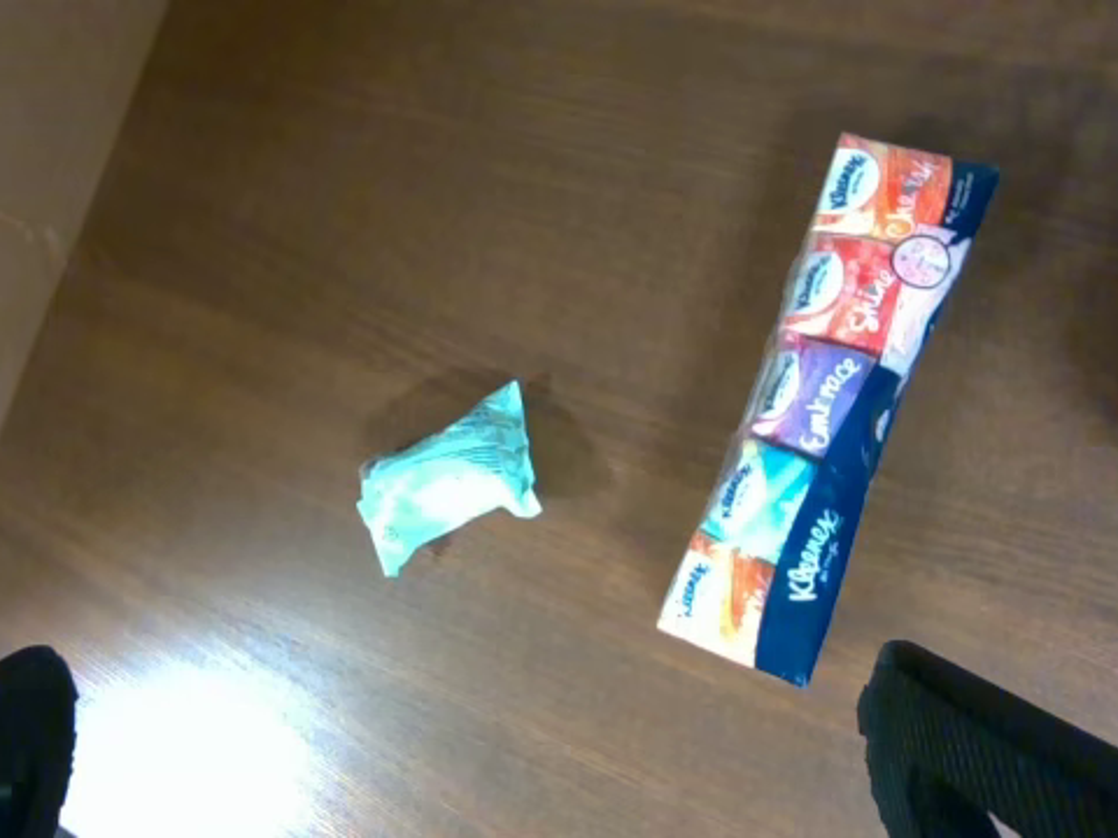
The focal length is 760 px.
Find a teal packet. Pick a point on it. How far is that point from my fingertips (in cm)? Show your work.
Where the fingertips would meet: pixel (490, 688), depth ≈ 9.5 cm
Teal packet: pixel (457, 476), depth ≈ 42.9 cm
Ahead = object depth − fingertip depth = 42.9 − 9.5 = 33.4 cm
Right of the fingertips ≈ -2.2 cm
Down from the fingertips ≈ -0.2 cm
Distance = √(ahead² + right² + down²) = √(33.4² + (-2.2)² + (-0.2)²) = 33.5 cm
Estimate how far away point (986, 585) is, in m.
0.377
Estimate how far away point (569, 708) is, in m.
0.432
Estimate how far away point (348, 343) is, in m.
0.511
